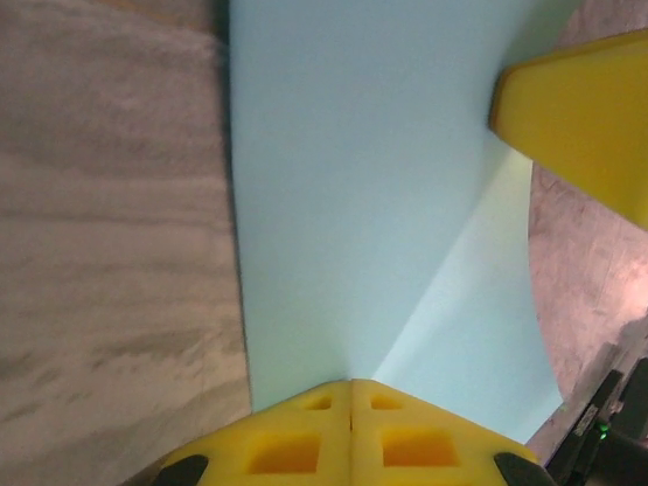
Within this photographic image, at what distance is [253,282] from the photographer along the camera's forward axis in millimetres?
68

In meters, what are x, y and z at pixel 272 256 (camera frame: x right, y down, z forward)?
(-0.008, 0.002, 0.069)

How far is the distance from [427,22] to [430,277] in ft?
0.178

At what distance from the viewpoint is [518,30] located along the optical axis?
10.1 centimetres

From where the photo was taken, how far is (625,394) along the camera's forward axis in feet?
1.539

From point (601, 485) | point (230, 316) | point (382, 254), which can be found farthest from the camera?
point (601, 485)

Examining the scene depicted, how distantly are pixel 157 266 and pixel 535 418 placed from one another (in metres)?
0.235

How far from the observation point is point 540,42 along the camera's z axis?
0.111 meters

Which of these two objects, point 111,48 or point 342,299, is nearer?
point 111,48

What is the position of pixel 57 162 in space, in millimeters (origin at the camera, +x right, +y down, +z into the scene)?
(-26, -8, 45)

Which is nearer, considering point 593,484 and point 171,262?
point 171,262

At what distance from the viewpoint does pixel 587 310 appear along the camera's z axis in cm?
25.2

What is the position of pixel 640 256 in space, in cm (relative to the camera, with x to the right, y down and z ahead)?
(24.0, 1.0, 33.7)

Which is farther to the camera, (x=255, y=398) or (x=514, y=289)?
(x=514, y=289)

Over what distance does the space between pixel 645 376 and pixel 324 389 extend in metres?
0.557

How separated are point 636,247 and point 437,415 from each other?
1.040 ft

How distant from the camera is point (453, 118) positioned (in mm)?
93

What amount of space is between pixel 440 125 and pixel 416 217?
19 mm

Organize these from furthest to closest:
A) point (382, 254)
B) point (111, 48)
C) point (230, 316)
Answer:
point (382, 254) > point (230, 316) > point (111, 48)

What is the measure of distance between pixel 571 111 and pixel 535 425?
0.673 feet

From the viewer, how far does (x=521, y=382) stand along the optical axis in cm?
19.1

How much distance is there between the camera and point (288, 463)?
0.238 feet

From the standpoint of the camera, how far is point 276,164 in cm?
6.4
